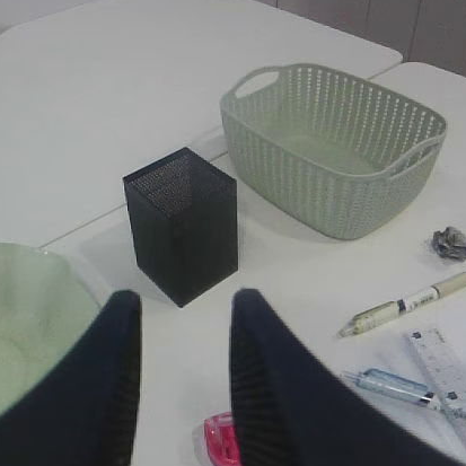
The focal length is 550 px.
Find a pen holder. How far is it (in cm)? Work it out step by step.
Position in the image: (179, 196)
Opposite edges: (174, 152), (198, 294)
Size in the image = sqrt((198 - 174)^2 + (294 - 152)^2) = 144 px
Real size: about 13.1 cm
Depth = focal length * real size / size in the image = 550 * 13.1 / 144 = 50.0 cm
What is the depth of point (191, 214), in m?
0.446
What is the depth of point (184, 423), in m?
0.414
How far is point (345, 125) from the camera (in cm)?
65.0
